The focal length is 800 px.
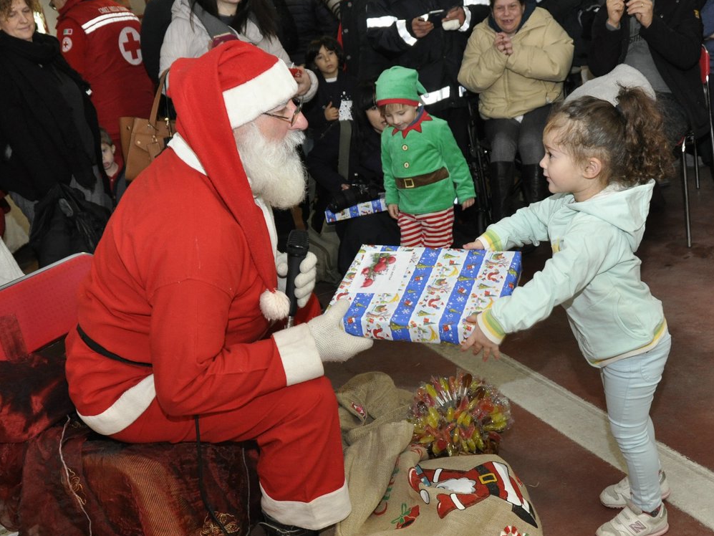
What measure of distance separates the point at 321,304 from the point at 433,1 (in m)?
1.97

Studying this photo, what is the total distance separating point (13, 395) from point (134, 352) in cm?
44

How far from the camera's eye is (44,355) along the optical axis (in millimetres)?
2720

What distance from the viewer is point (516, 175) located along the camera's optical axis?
17.5ft

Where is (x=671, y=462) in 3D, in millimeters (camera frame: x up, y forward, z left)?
(-681, 2735, -1101)

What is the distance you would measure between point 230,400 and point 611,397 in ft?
3.76

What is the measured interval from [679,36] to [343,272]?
2.39m

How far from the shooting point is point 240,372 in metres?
2.11

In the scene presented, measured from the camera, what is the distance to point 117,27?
5191 mm

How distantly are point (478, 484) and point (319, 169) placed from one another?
2.88 m

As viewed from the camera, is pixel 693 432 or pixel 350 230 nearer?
pixel 693 432

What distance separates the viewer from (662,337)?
235cm

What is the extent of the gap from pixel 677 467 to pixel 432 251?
3.71 ft

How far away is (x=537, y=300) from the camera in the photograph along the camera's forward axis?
216cm

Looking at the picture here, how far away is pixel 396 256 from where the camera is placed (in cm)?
277

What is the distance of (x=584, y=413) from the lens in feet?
10.5

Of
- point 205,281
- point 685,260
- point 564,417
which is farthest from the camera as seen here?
point 685,260

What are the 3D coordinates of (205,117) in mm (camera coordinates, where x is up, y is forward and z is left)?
(404, 2201, 406)

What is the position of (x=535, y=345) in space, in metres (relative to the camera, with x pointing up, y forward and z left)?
(-0.38, 3.88, -0.87)

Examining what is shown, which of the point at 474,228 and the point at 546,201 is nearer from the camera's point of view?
the point at 546,201

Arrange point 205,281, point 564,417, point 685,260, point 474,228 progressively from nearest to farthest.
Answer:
1. point 205,281
2. point 564,417
3. point 685,260
4. point 474,228

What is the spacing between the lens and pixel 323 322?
2.33m
